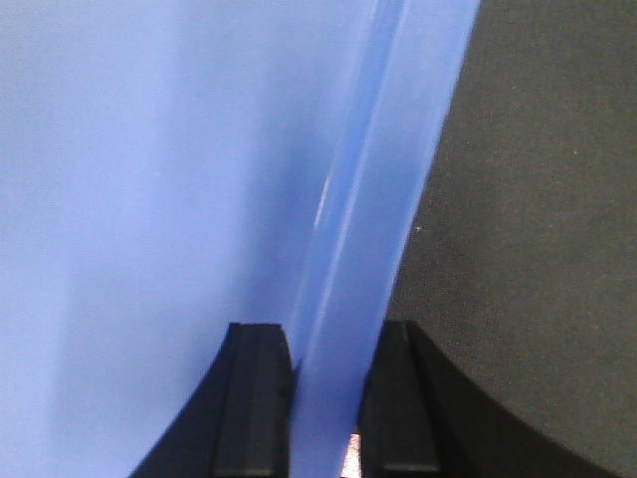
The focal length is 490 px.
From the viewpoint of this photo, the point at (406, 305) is 12.5 in away.
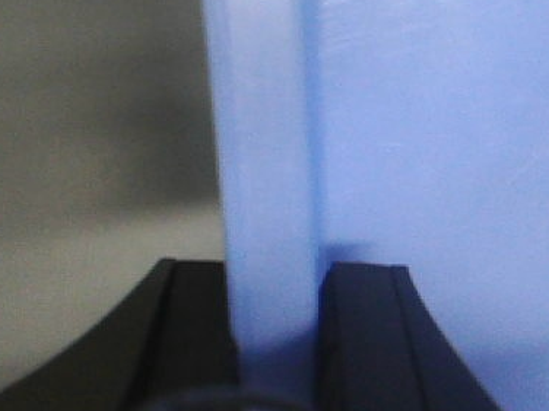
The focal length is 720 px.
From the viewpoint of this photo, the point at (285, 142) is 3.8 in away.
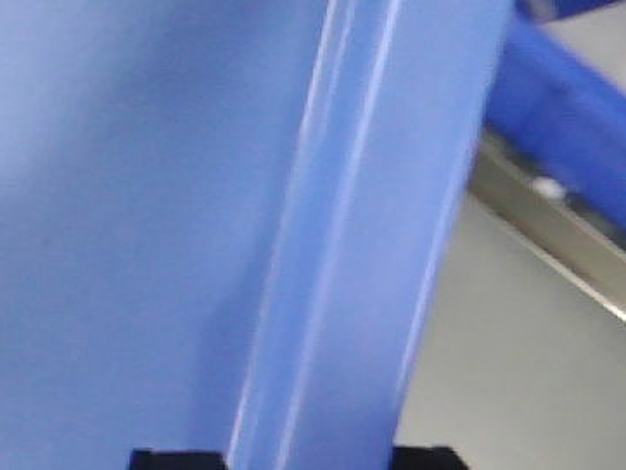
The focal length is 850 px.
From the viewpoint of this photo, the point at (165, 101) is 6.3 in away.
